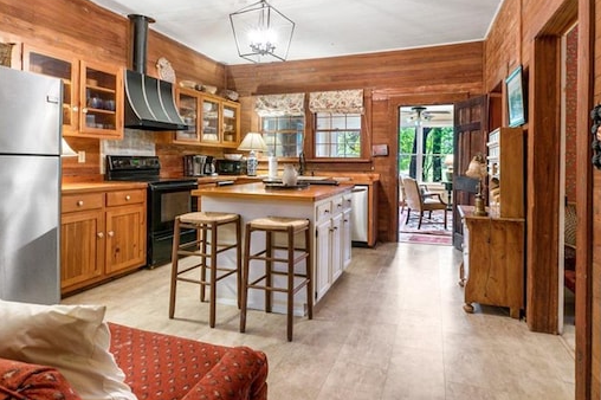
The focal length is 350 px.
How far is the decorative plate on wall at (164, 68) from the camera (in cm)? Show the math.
Opposite edges: (163, 57), (170, 82)
True size ≈ 35.0 cm
Size in pixels = √((170 - 163)² + (82 - 57)²) = 26 px
Depth = focal length · true size / size in pixels = 350 · 35.0 / 26 = 471.2 cm
